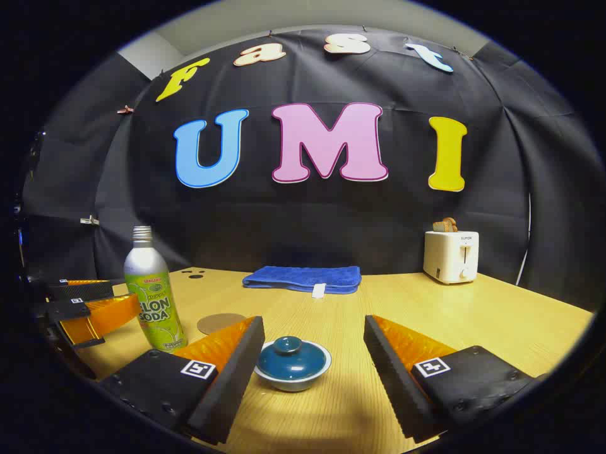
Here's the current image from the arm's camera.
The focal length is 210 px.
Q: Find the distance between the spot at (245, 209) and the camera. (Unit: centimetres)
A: 68.7 cm
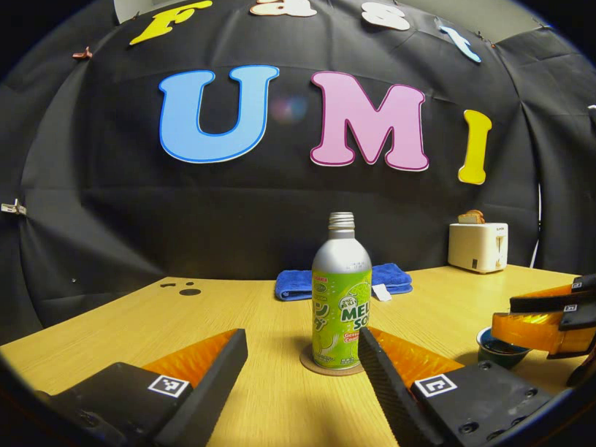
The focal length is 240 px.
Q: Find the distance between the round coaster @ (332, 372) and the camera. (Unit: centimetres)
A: 18.9 cm
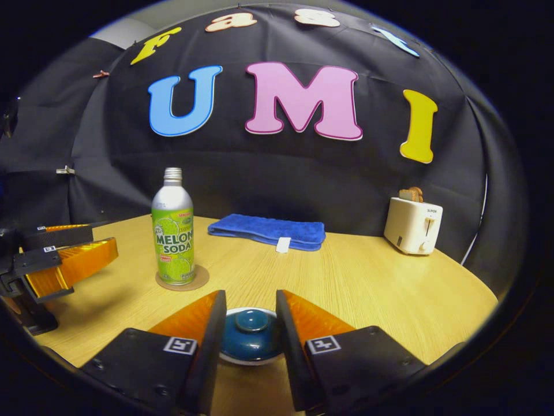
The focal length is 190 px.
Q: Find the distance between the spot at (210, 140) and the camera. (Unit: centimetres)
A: 57.7 cm
